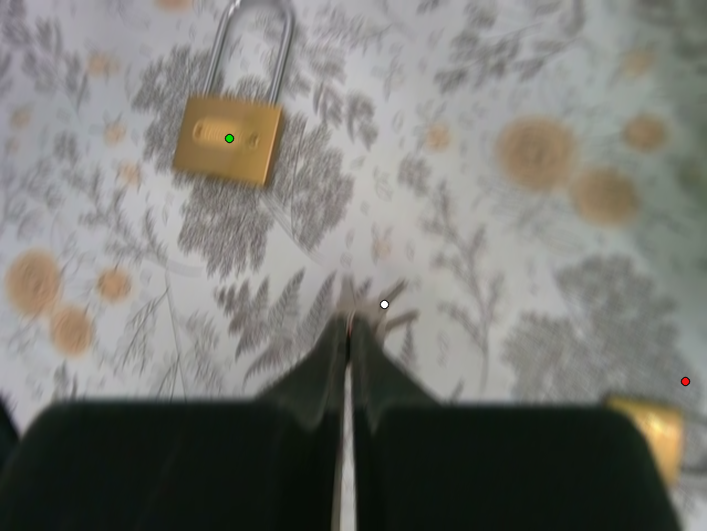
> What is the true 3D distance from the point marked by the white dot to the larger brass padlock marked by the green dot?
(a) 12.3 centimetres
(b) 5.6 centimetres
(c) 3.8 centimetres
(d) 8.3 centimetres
(a) 12.3 centimetres
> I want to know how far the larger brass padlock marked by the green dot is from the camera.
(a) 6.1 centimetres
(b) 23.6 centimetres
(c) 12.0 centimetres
(b) 23.6 centimetres
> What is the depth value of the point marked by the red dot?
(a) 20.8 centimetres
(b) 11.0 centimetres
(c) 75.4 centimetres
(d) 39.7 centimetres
(a) 20.8 centimetres
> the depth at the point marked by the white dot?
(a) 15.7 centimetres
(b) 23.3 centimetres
(b) 23.3 centimetres
